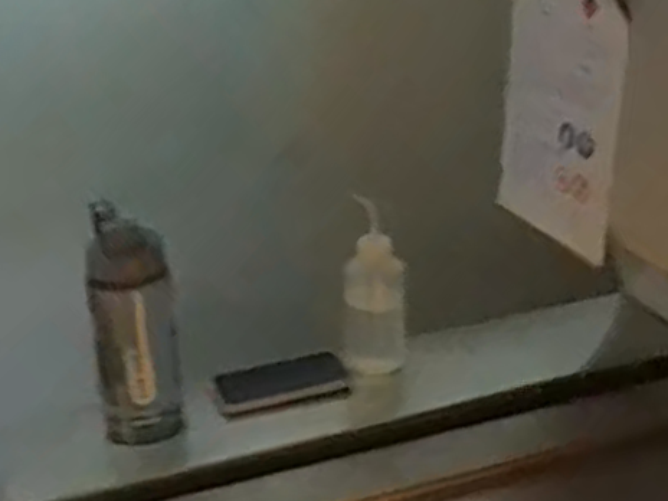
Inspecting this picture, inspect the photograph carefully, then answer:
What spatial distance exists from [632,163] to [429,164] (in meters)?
0.667

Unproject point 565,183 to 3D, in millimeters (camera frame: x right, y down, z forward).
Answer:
(268, -78, 1074)

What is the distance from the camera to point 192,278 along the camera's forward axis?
1802mm

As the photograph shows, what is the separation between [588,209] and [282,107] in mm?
852

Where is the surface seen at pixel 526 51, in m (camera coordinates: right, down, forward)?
(0.227, -0.235, 1.092)

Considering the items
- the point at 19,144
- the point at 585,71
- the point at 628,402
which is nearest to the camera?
the point at 585,71

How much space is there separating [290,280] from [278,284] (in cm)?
2.5

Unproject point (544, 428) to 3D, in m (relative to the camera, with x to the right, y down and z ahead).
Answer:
(0.248, 0.209, 1.090)

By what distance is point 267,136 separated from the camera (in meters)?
1.777

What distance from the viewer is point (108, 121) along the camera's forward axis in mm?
1662

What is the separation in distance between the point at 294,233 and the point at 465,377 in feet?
1.771

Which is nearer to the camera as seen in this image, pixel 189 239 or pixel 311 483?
pixel 311 483

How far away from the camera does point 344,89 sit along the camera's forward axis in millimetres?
1779

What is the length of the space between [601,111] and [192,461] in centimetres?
59.7

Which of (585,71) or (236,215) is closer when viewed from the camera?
(585,71)

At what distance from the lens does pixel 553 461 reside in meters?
1.044

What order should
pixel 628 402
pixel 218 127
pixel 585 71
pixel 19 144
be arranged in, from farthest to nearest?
pixel 218 127 > pixel 19 144 > pixel 628 402 > pixel 585 71

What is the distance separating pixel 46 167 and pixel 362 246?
72.7cm

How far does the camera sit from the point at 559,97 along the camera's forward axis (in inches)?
41.44

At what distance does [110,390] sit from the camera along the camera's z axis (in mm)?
1085

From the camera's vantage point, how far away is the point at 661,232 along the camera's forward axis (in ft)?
3.938

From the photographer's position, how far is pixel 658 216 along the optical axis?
119.3 centimetres

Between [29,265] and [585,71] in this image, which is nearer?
[585,71]
